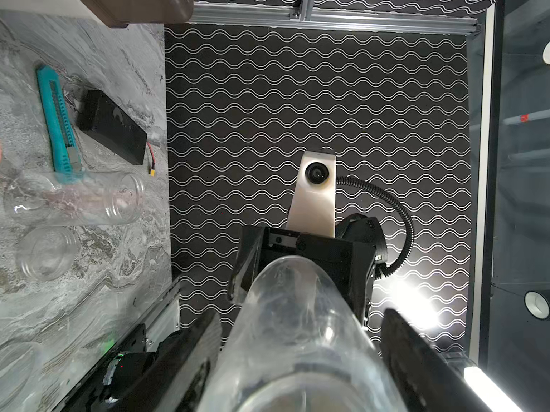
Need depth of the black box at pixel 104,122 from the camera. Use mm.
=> That's 390 millimeters.
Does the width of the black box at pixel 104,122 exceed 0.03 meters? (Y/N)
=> Y
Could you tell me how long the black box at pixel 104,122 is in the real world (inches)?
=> I'd say 5.3 inches.
